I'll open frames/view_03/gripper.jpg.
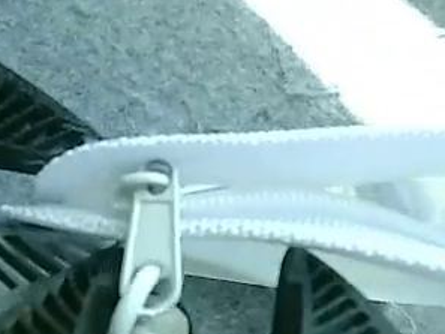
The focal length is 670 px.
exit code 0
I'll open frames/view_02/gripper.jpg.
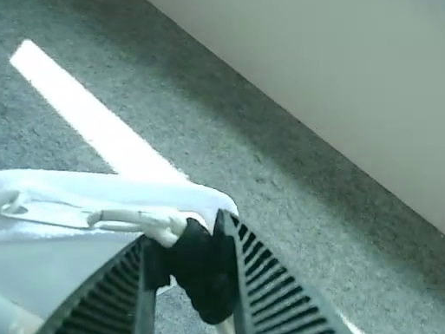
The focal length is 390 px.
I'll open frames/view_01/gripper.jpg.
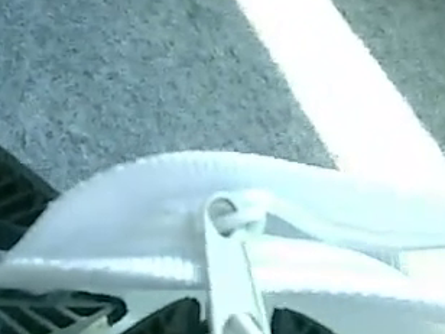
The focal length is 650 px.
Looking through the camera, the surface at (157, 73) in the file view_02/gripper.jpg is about 49.8 centimetres away.
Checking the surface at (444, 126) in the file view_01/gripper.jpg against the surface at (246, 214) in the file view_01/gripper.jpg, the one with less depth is the surface at (246, 214) in the file view_01/gripper.jpg.
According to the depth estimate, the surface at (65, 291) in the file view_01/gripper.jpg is 14.9 centimetres from the camera.
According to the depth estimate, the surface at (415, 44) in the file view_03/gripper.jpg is 36.7 centimetres from the camera.
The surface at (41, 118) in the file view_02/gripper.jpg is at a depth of 40.6 centimetres.
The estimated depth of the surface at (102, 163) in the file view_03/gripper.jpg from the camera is 14.5 centimetres.
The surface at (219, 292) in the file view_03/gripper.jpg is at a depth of 30.7 centimetres.
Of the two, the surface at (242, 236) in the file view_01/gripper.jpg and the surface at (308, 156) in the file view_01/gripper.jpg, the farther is the surface at (308, 156) in the file view_01/gripper.jpg.
